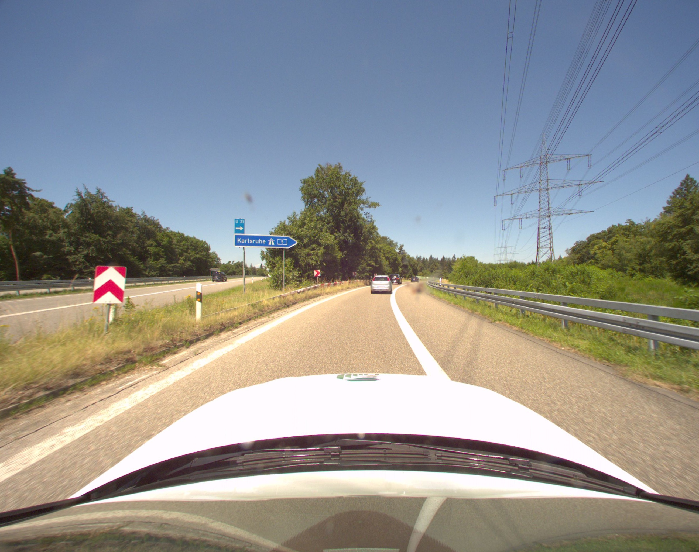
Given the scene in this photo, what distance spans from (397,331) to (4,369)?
6.39 metres

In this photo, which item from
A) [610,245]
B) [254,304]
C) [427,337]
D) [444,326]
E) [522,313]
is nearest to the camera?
[427,337]

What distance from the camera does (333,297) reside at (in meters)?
16.4

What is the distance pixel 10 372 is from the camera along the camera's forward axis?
3.03 metres

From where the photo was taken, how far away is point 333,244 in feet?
89.3

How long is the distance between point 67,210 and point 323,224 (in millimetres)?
71624

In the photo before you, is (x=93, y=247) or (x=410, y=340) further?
(x=93, y=247)

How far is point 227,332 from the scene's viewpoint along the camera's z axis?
661cm

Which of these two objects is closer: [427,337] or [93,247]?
[427,337]

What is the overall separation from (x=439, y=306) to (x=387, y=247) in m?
68.2

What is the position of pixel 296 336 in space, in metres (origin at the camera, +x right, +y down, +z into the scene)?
(-1.36, 1.44, 6.11)

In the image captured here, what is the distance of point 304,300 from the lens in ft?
45.5

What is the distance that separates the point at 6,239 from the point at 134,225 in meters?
25.3

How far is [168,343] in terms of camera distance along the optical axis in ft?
16.2

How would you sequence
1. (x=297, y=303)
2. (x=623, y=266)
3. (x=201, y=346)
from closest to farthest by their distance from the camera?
1. (x=201, y=346)
2. (x=297, y=303)
3. (x=623, y=266)

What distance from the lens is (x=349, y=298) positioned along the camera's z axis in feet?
51.1

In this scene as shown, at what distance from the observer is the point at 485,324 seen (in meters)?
7.89

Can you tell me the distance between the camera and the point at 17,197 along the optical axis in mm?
46049

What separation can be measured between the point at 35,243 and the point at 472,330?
7822cm

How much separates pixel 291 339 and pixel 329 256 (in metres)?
22.2

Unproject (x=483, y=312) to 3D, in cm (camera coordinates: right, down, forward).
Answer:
(481, 140, 976)

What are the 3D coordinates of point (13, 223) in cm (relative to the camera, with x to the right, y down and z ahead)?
(-6204, -913, 4758)
